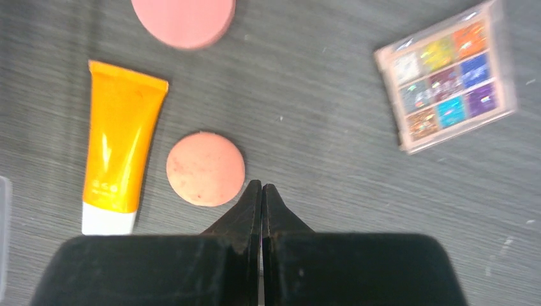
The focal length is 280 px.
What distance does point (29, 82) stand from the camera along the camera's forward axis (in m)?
0.17

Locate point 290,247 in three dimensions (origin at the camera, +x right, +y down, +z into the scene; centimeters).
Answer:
(0.3, 1.1, 3.4)

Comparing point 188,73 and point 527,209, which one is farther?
point 527,209

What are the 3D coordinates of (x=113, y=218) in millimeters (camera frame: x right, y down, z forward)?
(-102, 42, 182)

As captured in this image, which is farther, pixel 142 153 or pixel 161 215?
pixel 161 215

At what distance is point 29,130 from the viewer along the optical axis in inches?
7.15

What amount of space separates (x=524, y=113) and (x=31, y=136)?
332mm

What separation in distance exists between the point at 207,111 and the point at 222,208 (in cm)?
7.1

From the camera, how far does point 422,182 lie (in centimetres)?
19.8

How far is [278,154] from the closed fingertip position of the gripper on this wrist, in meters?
0.05

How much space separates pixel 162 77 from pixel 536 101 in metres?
0.24

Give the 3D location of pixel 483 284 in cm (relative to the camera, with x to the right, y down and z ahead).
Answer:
(18.1, 10.7, 22.8)

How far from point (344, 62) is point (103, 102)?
15.0 cm

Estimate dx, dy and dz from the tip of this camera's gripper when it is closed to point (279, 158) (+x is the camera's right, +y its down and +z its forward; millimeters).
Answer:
(12, -17, 41)

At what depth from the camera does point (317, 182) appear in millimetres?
196

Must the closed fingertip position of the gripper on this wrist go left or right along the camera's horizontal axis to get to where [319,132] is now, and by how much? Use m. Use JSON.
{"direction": "right", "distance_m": 0.038}

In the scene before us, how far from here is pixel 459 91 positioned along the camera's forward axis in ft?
0.57

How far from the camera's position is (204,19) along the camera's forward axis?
5.89 inches

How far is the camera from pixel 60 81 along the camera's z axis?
173 mm

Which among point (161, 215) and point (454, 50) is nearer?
point (454, 50)

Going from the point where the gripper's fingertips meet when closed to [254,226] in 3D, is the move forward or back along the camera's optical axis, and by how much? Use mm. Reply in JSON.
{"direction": "back", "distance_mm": 64}

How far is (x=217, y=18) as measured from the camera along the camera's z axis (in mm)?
150

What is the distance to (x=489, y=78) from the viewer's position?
0.17 metres

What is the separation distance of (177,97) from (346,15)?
0.12 meters
